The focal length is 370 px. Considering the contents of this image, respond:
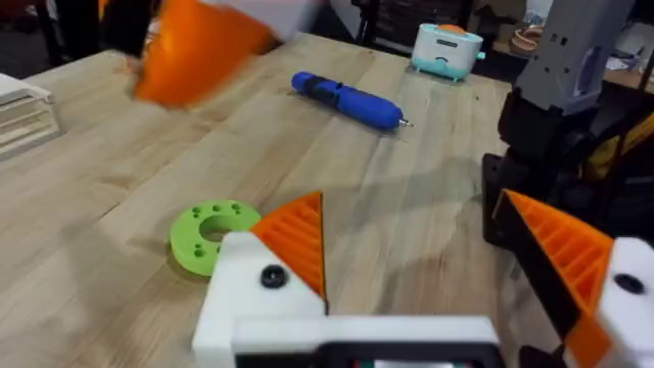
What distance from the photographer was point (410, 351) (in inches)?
3.88

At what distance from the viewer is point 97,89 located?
57.5 cm

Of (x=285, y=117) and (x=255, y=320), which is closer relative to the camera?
(x=255, y=320)

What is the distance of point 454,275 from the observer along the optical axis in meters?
0.377

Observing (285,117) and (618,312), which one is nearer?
(618,312)

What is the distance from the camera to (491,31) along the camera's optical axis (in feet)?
4.986

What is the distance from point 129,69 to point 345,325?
68.0 centimetres

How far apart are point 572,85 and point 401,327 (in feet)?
1.163

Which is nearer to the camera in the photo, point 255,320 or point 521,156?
point 255,320

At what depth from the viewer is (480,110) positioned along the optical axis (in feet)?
2.347

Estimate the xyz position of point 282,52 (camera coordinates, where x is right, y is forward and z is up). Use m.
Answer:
(-0.091, 0.815, 0.296)

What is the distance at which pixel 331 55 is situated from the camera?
847mm

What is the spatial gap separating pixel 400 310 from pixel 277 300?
0.813 ft

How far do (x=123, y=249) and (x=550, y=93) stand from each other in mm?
438

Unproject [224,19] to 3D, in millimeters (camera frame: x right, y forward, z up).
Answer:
(-36, 135, 61)

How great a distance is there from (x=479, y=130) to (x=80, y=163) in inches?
23.55

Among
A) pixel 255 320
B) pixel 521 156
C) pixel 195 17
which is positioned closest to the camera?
pixel 255 320

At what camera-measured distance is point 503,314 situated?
1.138ft

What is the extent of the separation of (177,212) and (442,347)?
0.347 m

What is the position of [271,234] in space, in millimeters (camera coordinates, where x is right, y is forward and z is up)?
(-20, 142, -18)

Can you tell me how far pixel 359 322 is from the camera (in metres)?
0.106

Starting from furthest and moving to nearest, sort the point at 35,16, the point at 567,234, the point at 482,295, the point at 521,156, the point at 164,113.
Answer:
the point at 35,16, the point at 164,113, the point at 521,156, the point at 482,295, the point at 567,234

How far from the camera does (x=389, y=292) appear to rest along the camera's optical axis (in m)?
0.348
